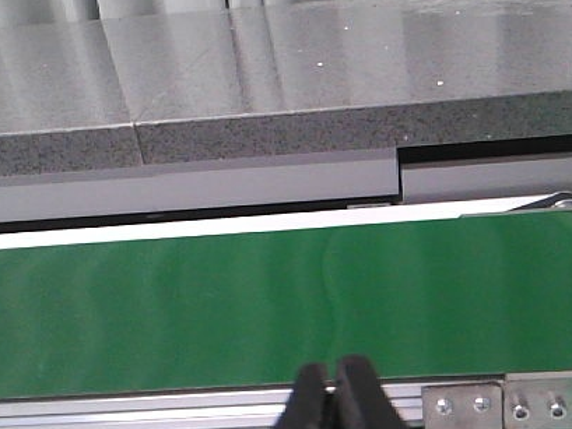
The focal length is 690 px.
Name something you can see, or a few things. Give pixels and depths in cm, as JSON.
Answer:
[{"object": "metal end bracket", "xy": [561, 404], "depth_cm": 28.1}]

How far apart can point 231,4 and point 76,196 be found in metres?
0.631

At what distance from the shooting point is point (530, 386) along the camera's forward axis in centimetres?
28.3

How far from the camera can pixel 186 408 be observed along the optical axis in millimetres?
312

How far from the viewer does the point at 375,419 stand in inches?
3.54

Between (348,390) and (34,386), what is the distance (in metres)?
0.265

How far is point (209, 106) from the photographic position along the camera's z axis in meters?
0.628

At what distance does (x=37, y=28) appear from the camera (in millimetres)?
1169

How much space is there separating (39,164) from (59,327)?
0.291 m

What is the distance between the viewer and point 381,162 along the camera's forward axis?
1.992ft

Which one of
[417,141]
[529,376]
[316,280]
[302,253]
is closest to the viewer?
[529,376]

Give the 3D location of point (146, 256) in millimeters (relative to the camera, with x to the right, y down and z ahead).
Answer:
(-86, 26, 430)

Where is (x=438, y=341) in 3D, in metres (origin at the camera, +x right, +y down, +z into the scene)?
(0.071, 0.059, 0.316)

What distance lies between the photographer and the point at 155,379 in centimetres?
31.9

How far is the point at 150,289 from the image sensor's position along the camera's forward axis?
0.394 metres

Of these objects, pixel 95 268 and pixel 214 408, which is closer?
pixel 214 408

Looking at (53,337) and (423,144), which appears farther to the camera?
(423,144)

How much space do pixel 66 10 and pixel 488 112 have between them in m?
0.879
